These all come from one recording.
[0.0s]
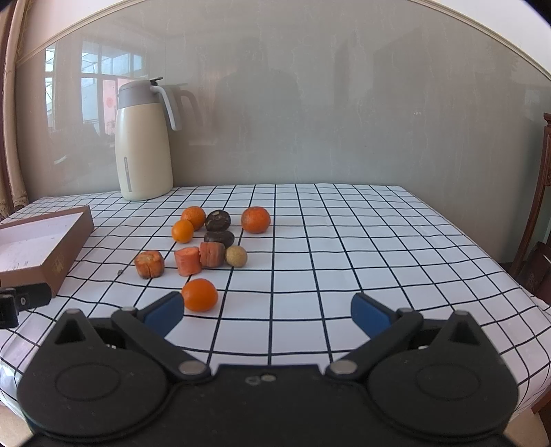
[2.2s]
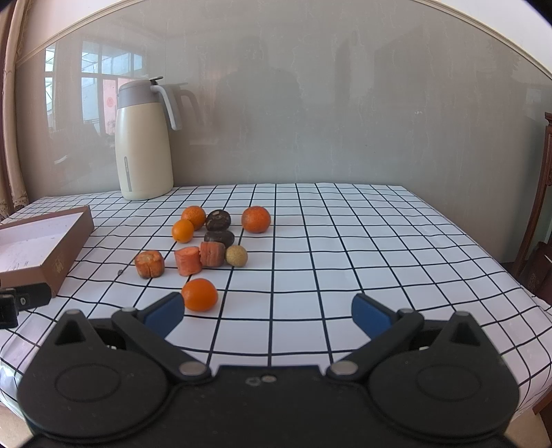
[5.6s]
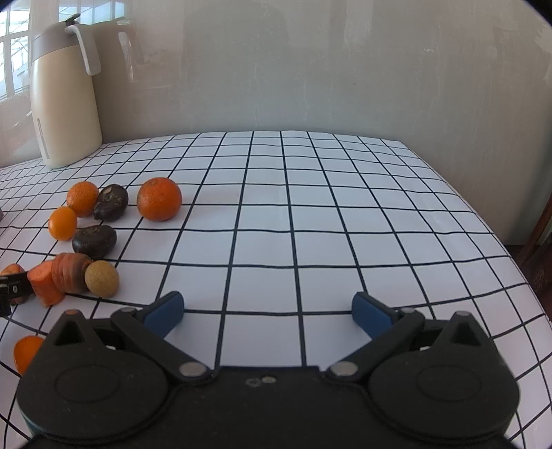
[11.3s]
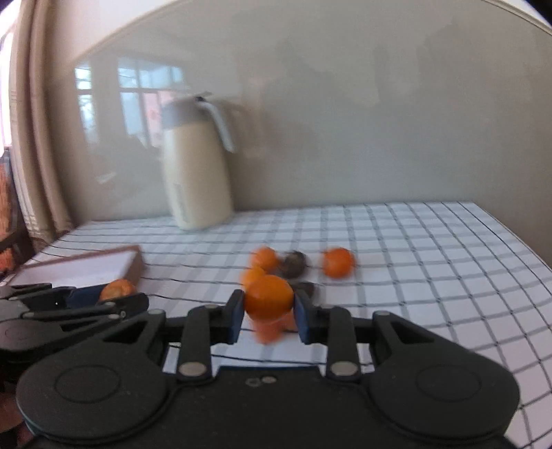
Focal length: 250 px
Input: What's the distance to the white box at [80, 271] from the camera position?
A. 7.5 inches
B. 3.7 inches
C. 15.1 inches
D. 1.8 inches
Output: C. 15.1 inches
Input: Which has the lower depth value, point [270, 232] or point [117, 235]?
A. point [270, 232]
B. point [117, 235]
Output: A. point [270, 232]
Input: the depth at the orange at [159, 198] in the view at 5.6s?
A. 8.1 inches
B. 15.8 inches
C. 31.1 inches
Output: A. 8.1 inches
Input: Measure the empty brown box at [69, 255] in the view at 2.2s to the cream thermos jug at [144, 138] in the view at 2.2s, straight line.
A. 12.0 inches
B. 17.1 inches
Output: A. 12.0 inches
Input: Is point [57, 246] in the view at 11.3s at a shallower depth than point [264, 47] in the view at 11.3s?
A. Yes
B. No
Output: B. No
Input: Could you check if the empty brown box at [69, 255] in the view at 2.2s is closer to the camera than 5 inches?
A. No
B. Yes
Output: A. No
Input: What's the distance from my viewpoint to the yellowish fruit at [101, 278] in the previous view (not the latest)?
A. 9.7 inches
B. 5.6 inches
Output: B. 5.6 inches
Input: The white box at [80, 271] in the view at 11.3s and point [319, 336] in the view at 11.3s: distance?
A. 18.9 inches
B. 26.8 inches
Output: A. 18.9 inches
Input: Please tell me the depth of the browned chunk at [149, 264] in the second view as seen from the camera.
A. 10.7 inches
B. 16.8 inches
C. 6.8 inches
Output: A. 10.7 inches
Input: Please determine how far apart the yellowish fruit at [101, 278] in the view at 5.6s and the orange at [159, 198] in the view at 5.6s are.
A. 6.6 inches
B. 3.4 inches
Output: B. 3.4 inches
